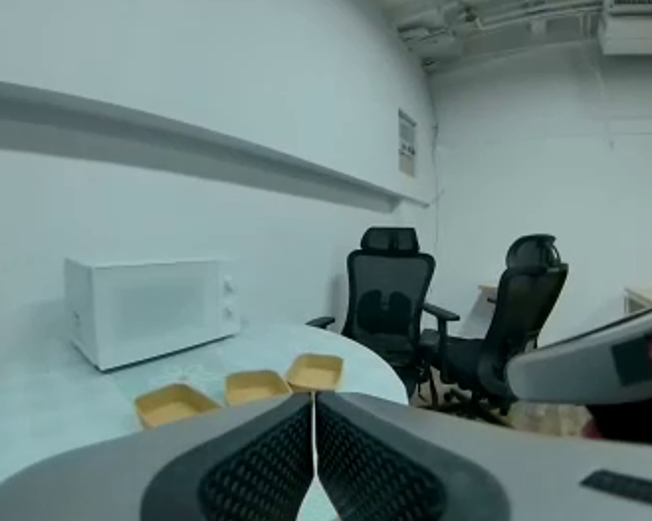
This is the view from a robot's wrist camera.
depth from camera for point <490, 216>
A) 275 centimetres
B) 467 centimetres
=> A) 275 centimetres
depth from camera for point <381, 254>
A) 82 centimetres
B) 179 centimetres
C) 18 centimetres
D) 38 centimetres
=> B) 179 centimetres
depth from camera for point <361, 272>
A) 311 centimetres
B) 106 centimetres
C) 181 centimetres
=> C) 181 centimetres
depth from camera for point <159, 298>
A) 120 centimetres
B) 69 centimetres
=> B) 69 centimetres
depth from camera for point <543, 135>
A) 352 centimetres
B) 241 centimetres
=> B) 241 centimetres
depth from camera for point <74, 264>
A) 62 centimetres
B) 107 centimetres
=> A) 62 centimetres
